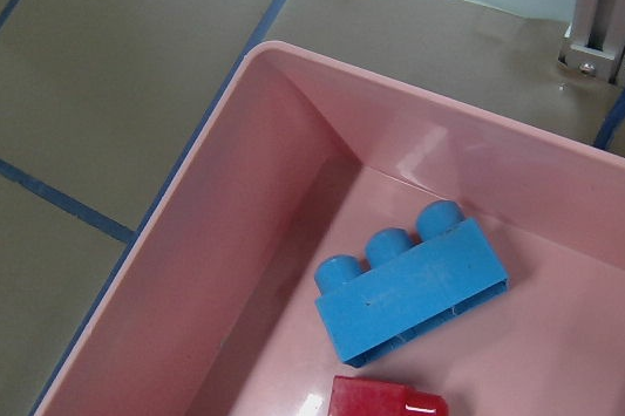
- Scanning sideways across the image, starting from which edge, right or left, would the box at (617, 331) turn up sooner?
= right
- Which side of centre would the blue block at (415, 287) appear on in a copy of this photo wrongly mirrored left-to-right twice, right or left?
= right
